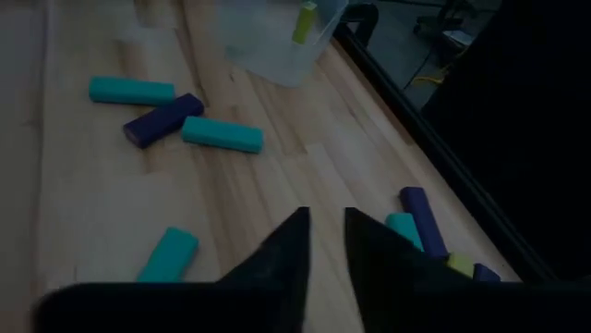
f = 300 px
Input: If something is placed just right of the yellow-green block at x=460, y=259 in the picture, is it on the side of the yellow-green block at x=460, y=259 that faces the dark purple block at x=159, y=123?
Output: No.
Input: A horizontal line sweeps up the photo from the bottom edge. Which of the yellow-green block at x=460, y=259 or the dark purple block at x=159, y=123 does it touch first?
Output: The yellow-green block.
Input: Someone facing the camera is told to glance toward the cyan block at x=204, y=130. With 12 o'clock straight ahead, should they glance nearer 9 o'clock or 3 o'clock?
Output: 3 o'clock.
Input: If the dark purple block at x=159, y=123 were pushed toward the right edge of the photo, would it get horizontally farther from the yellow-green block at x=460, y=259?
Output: No.
